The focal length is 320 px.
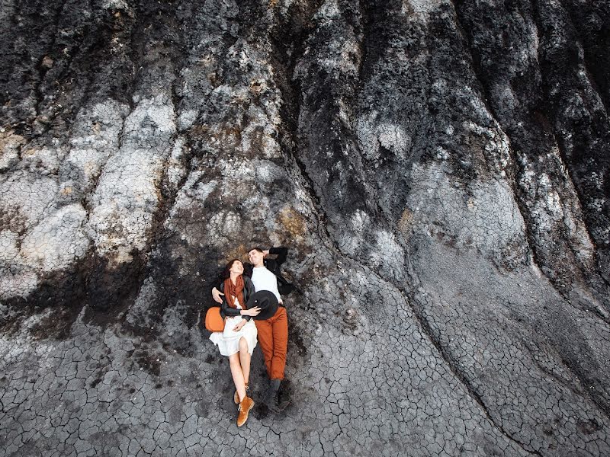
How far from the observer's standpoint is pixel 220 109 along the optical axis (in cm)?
502

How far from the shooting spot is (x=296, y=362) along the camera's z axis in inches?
156

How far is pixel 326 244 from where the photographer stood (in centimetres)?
467

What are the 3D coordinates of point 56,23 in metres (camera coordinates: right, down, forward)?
(-4.04, -3.35, 5.17)

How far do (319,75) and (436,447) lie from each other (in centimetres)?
551

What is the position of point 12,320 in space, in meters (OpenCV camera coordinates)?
(-3.59, 1.13, 3.91)

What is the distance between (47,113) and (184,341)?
159 inches

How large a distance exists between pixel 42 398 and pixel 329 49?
6.36 meters

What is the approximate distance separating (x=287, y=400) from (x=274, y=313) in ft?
3.24

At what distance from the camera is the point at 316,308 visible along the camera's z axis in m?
4.30

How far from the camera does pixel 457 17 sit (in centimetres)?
592

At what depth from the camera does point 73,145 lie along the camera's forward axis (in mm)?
4704

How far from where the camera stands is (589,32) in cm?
587

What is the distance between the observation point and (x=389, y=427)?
141 inches

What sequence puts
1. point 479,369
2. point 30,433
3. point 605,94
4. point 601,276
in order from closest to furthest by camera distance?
1. point 30,433
2. point 479,369
3. point 601,276
4. point 605,94

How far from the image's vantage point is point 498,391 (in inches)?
152

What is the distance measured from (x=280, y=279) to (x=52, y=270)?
117 inches

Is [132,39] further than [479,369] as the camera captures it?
Yes

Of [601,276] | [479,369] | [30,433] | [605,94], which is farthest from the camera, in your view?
[605,94]

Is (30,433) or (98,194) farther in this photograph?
(98,194)

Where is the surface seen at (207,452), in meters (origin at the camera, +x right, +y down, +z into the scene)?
(-1.03, 2.35, 3.34)

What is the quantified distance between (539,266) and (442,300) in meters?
1.70

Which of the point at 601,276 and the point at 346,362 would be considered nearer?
the point at 346,362
